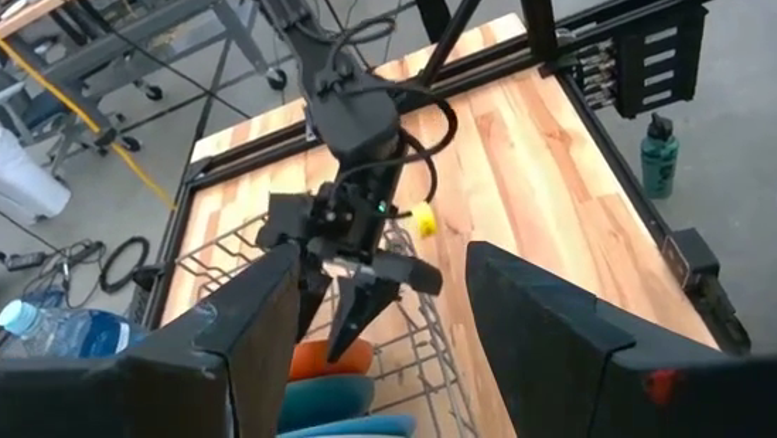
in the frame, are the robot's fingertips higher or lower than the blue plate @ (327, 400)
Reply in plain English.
In the frame, the robot's fingertips appear higher than the blue plate @ (327, 400).

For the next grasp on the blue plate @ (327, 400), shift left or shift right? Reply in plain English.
To center on the blue plate @ (327, 400), the arm must translate left.

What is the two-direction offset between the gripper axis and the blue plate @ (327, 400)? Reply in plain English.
The sideways and vertical offset from the gripper's axis to the blue plate @ (327, 400) is 0.9 in left and 9.9 in down.

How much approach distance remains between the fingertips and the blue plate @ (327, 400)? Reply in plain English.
Counting only the direction the gripper points, the blue plate @ (327, 400) is ahead of the jaw tips by 8.3 in.

